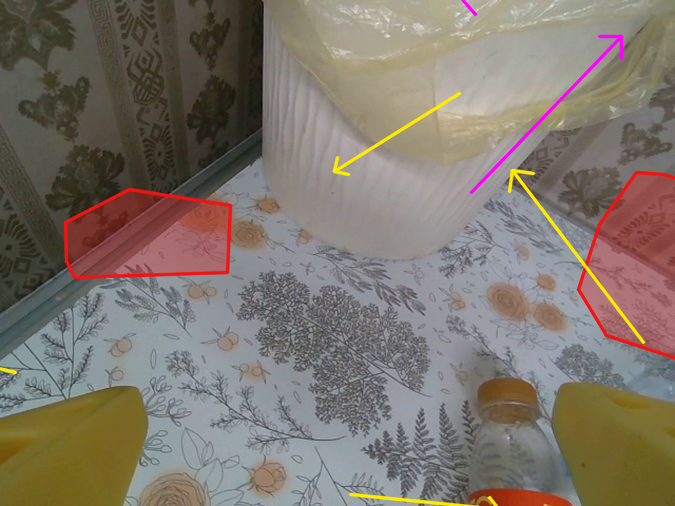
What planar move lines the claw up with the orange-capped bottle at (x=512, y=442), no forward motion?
right by 10.7 centimeters, down by 15.1 centimeters
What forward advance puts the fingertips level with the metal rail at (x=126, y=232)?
around 25.8 centimeters
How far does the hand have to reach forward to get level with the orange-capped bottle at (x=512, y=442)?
around 11.3 centimeters
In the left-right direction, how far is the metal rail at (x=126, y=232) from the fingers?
left by 18.9 centimeters
